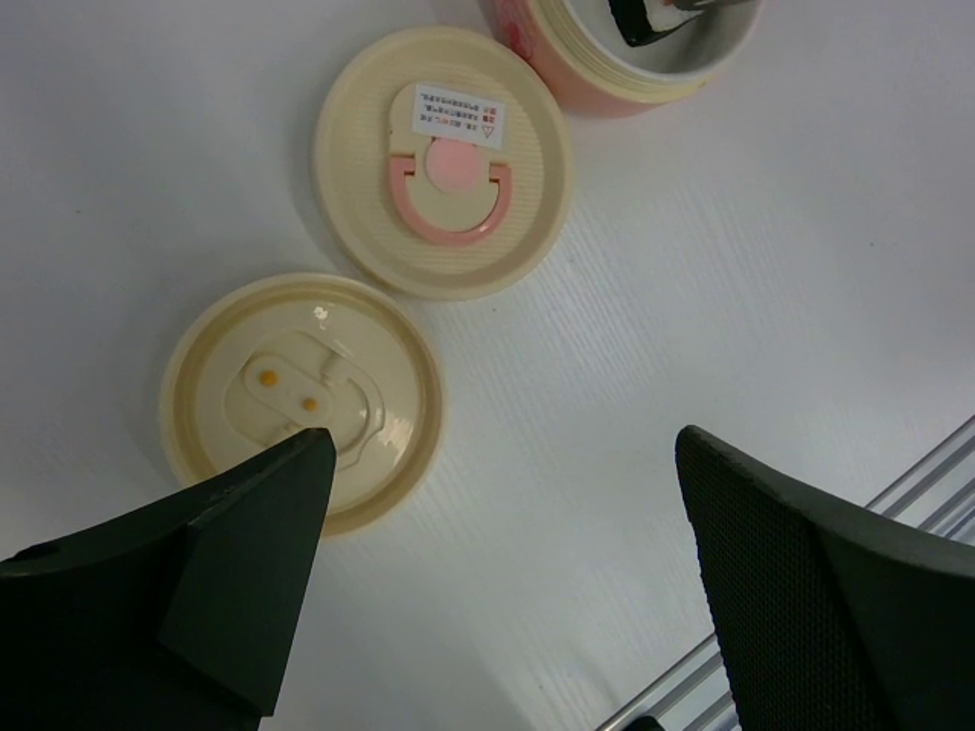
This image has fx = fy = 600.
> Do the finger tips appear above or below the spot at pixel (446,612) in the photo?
above
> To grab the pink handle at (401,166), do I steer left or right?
left
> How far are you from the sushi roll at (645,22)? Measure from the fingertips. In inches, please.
8.6
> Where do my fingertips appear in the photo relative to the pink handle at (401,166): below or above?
below
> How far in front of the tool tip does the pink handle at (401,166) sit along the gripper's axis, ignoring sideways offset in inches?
5.6
